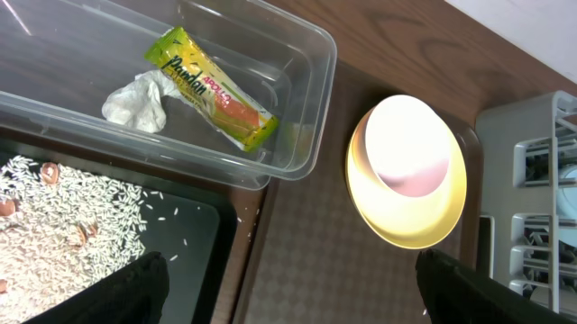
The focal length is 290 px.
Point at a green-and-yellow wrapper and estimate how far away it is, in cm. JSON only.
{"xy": [247, 124], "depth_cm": 30.2}
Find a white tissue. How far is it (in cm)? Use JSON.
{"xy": [132, 109], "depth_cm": 24.7}
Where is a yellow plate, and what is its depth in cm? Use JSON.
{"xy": [413, 220], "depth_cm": 37.3}
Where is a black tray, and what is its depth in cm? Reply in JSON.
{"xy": [203, 224], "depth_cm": 28.7}
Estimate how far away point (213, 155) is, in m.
0.204
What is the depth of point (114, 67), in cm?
28.1
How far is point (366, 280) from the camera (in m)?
0.342
